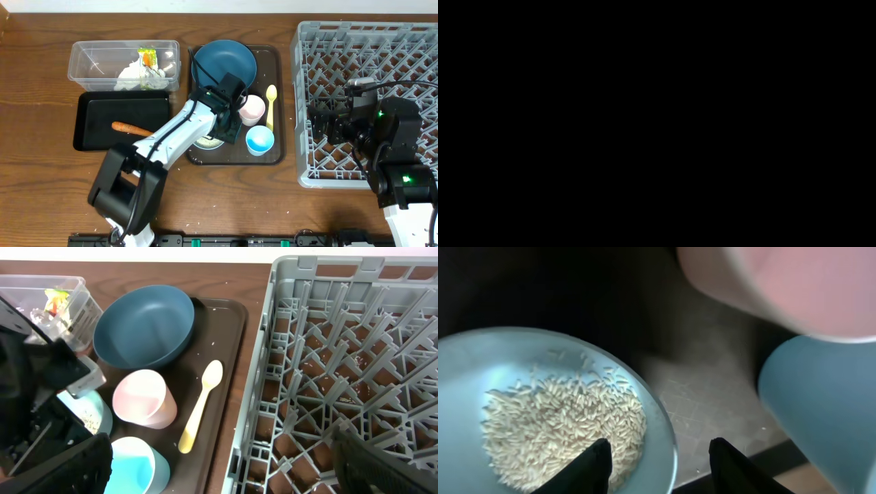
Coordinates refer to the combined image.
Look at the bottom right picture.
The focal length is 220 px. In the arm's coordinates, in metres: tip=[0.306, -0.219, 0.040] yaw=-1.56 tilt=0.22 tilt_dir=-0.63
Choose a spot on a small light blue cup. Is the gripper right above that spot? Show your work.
Small light blue cup: pixel (821, 405)
Spot straight below the gripper: (650, 419)
Gap right in the image ≈ 0.062 m
Gap up in the image ≈ 0.023 m
Image right, in the arm's axes = (cos(yaw), sin(yaw)) = (cos(-1.56), sin(-1.56)) = (0.011, -1.000)
Image up, in the arm's axes = (-sin(yaw), cos(yaw)) = (1.000, 0.011)
Move = gap right × image right + gap up × image up = 0.062 × (0.011, -1.000) + 0.023 × (1.000, 0.011) = (0.024, -0.062) m
Goal = tip + move = (0.306, -0.219) + (0.024, -0.062) = (0.330, -0.281) m
Length of the move = √(0.024² + (-0.062)²) = 0.066 m
Lined up (within 0.02 m)? 0.066 ≥ 0.02, so no
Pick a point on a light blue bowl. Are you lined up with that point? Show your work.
Light blue bowl: pixel (479, 364)
Spot straight below the gripper: (650, 419)
Gap right in the image ≈ -0.081 m
Gap up in the image ≈ 0.032 m
Image right, in the arm's axes = (cos(yaw), sin(yaw)) = (cos(-1.56), sin(-1.56)) = (0.011, -1.000)
Image up, in the arm's axes = (-sin(yaw), cos(yaw)) = (1.000, 0.011)
Move = gap right × image right + gap up × image up = -0.081 × (0.011, -1.000) + 0.032 × (1.000, 0.011) = (0.031, 0.081) m
Goal = tip + move = (0.306, -0.219) + (0.031, 0.081) = (0.337, -0.138) m
Length of the move = √(0.031² + 0.081²) = 0.087 m
Lined up (within 0.02 m)? 0.087 ≥ 0.02, so no
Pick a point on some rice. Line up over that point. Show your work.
Rice: pixel (562, 421)
Spot straight below the gripper: (650, 419)
Gap right in the image ≈ -0.049 m
Gap up in the image ≈ -0.003 m
Image right, in the arm's axes = (cos(yaw), sin(yaw)) = (cos(-1.56), sin(-1.56)) = (0.011, -1.000)
Image up, in the arm's axes = (-sin(yaw), cos(yaw)) = (1.000, 0.011)
Move = gap right × image right + gap up × image up = -0.049 × (0.011, -1.000) + (-0.003) × (1.000, 0.011) = (-0.004, 0.049) m
Goal = tip + move = (0.306, -0.219) + (-0.004, 0.049) = (0.302, -0.170) m
Length of the move = √((-0.004)² + 0.049²) = 0.049 m
Lined up to begin with (within 0.02 m)? 0.049 ≥ 0.02, so no
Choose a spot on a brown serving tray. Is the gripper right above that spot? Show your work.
Brown serving tray: pixel (711, 405)
Spot straight below the gripper: (650, 419)
Gap right in the image ≈ 0.042 m
Gap up in the image ≈ -0.003 m
Image right, in the arm's axes = (cos(yaw), sin(yaw)) = (cos(-1.56), sin(-1.56)) = (0.011, -1.000)
Image up, in the arm's axes = (-sin(yaw), cos(yaw)) = (1.000, 0.011)
Move = gap right × image right + gap up × image up = 0.042 × (0.011, -1.000) + (-0.003) × (1.000, 0.011) = (-0.003, -0.042) m
Goal = tip + move = (0.306, -0.219) + (-0.003, -0.042) = (0.303, -0.261) m
Length of the move = √((-0.003)² + (-0.042)²) = 0.042 m
Lined up (within 0.02 m)? 0.042 ≥ 0.02, so no
